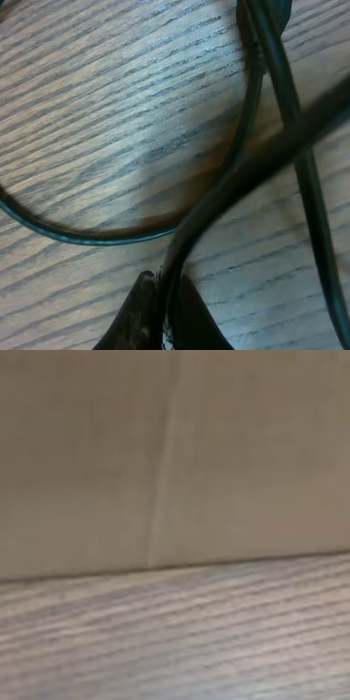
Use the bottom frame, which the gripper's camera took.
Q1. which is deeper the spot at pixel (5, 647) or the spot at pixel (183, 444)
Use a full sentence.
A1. Of the spot at pixel (5, 647) and the spot at pixel (183, 444), the one with the larger depth is the spot at pixel (5, 647).

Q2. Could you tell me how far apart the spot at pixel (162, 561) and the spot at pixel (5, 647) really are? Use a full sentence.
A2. The spot at pixel (162, 561) and the spot at pixel (5, 647) are 0.094 m apart.

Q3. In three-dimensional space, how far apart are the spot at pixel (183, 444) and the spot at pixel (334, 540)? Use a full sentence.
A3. Measured in 3D, the distance from the spot at pixel (183, 444) to the spot at pixel (334, 540) is 0.151 m.

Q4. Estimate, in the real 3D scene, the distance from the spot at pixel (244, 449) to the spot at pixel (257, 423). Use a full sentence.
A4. Taking depth into account, the spot at pixel (244, 449) and the spot at pixel (257, 423) are 0.021 m apart.

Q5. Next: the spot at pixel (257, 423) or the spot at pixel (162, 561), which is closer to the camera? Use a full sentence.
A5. Weighing the spot at pixel (257, 423) against the spot at pixel (162, 561) for camera distance, the nearer is the spot at pixel (257, 423).

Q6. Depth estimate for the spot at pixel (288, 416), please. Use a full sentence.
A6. In camera coordinates, the spot at pixel (288, 416) has a depth of 0.352 m.

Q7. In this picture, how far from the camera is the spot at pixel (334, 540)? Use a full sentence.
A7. Along the camera's viewing axis, the spot at pixel (334, 540) is 0.472 m out.

